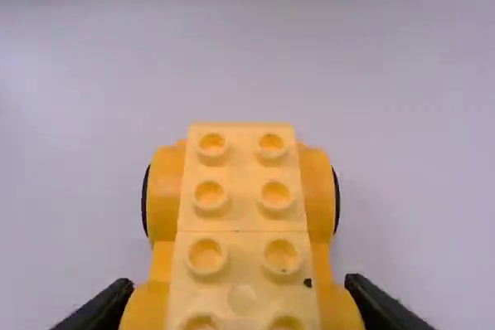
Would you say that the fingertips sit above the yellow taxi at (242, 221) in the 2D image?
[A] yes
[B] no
B
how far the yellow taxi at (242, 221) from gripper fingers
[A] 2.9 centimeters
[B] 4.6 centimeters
A
